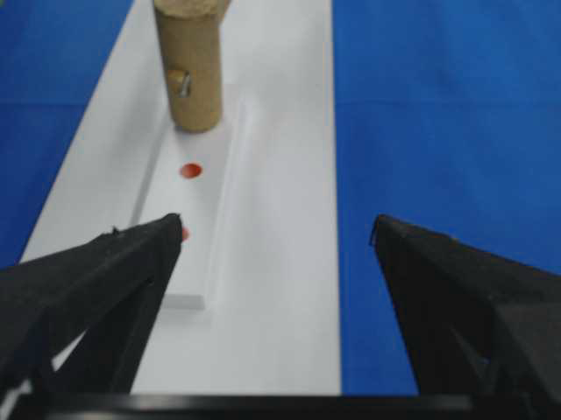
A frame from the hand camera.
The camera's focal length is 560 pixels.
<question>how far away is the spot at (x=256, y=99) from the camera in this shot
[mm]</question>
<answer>499 mm</answer>
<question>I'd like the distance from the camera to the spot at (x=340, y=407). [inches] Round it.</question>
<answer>3 in</answer>
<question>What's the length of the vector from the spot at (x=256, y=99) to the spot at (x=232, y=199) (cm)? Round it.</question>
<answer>12 cm</answer>
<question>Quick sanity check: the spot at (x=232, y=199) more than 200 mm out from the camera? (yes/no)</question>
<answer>Yes</answer>
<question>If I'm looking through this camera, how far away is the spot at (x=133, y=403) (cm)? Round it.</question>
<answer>8 cm</answer>
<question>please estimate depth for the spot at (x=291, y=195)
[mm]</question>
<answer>420 mm</answer>
